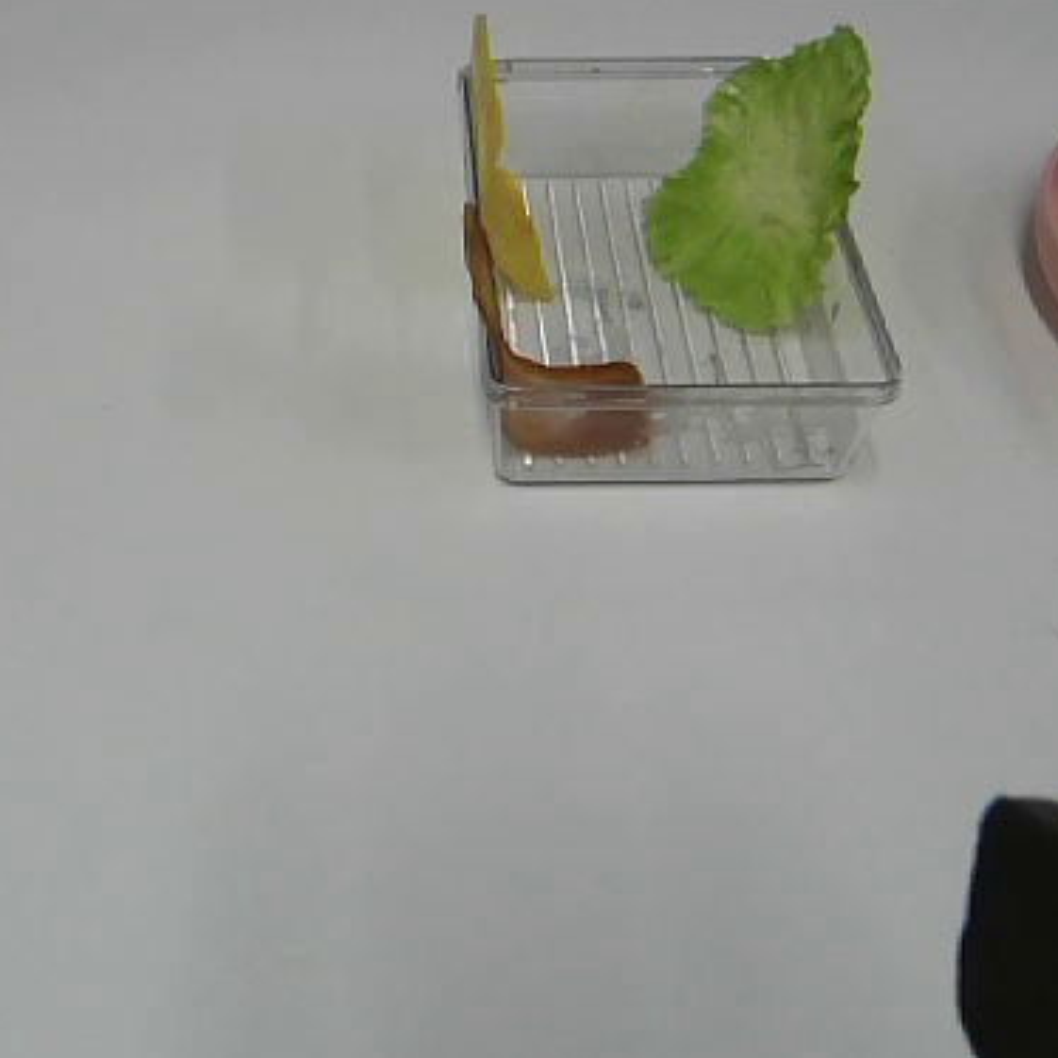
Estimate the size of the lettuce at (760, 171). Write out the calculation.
True size ≈ 9.8 cm
Endpoints: (711, 310), (805, 44)
Size in pixels = √((805 - 711)² + (310 - 44)²) = 282 px
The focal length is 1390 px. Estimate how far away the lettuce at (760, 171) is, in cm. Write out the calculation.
Depth = focal length · true size / size in pixels = 1390 · 9.8 / 282 = 48.3 cm
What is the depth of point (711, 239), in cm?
52.3
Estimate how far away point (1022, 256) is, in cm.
56.0
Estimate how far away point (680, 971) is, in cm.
36.3
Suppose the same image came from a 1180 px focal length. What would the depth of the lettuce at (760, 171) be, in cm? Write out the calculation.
Depth = focal length · true size / size in pixels = 1180 · 9.8 / 282 = 41.0 cm
